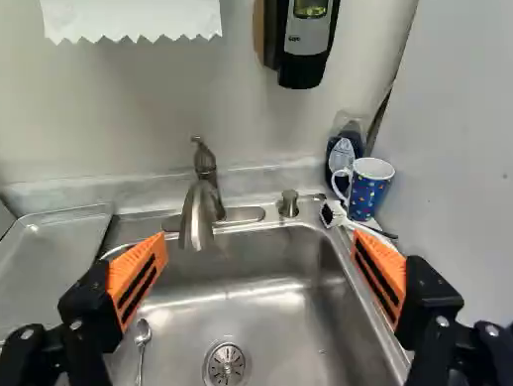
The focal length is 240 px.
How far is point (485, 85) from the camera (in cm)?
32.7
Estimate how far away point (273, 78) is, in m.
0.531
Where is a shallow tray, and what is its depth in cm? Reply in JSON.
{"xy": [41, 267], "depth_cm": 50.1}
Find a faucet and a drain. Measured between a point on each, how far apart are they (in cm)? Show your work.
Faucet: pixel (203, 207), depth ≈ 36.4 cm
Drain: pixel (226, 367), depth ≈ 54.5 cm
Difference across the image ≈ 39.0 cm
Depth difference = 54.5 - 36.4 = 18.1 cm
Distance = sqrt(difference across the image^2 + depth difference^2) = sqrt(39.0^2 + 18.1^2) = 43.0 cm
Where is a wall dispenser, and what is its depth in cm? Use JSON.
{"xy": [307, 15], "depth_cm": 38.6}
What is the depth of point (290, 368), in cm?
53.6
